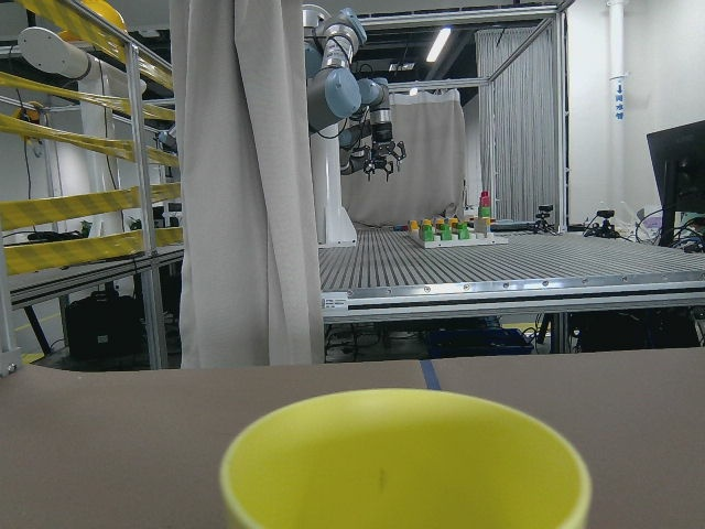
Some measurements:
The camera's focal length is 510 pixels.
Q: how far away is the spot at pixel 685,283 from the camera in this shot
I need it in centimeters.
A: ~102.9cm
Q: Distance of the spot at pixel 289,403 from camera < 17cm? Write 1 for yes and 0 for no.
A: 0
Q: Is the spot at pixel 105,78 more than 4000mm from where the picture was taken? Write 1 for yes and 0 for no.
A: 0
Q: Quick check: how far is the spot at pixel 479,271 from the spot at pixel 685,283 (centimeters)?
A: ~40.9cm
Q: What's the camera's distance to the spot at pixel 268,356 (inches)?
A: ~40.1in
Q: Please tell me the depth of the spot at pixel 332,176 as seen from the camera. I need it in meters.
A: ~2.129m
